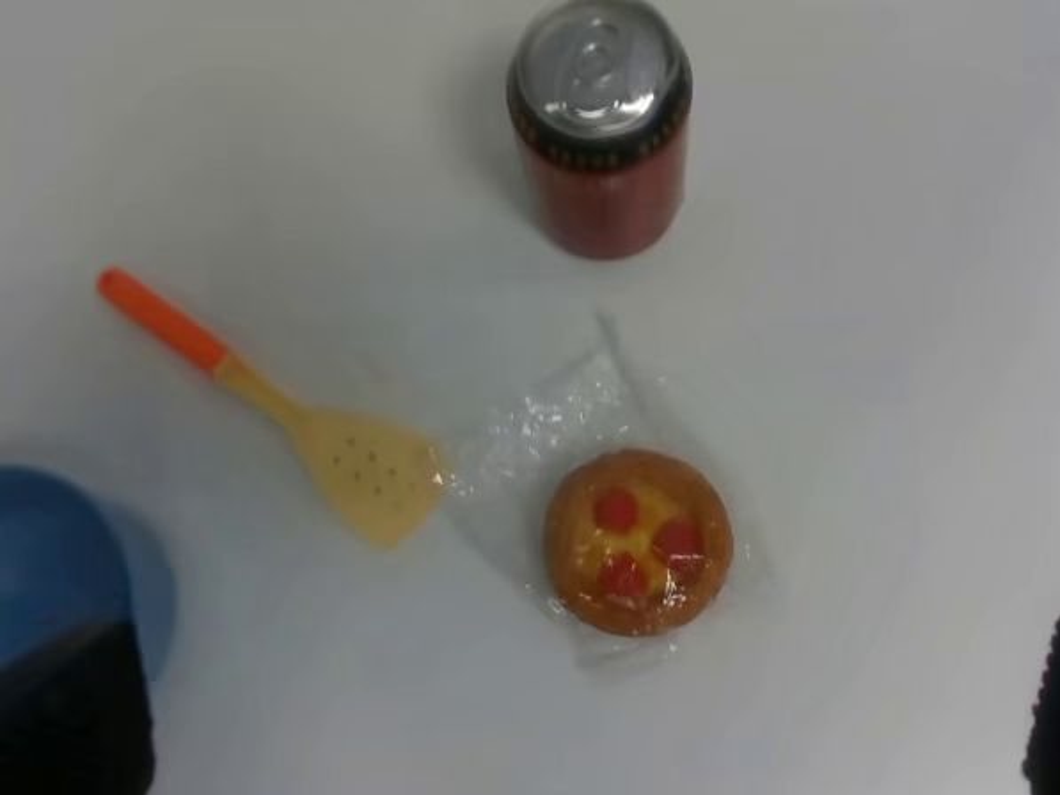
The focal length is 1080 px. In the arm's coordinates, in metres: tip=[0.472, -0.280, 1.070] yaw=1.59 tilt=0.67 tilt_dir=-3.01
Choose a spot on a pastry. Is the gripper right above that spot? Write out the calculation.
Pastry: at (638, 540)
Where the gripper would land: (624, 718)
Offset right in the picture ≈ 0.006 m
Offset up in the picture ≈ 0.065 m
Picture right, in the arm's axes = (cos(yaw), sin(yaw)) = (cos(1.59), sin(1.59)) = (-0.019, 1.000)
Picture up, in the arm's axes = (-sin(yaw), cos(yaw)) = (-1.000, -0.019)
Move = offset right × picture right + offset up × picture up = 0.006 × (-0.019, 1.000) + 0.065 × (-1.000, -0.019) = (-0.065, 0.005) m
Target = tip + move = (0.472, -0.280) + (-0.065, 0.005) = (0.407, -0.275) m
Length of the move = √((-0.065)² + 0.005²) = 0.065 m
Lined up (within 0.02 m)? 0.065 ≥ 0.02, so no
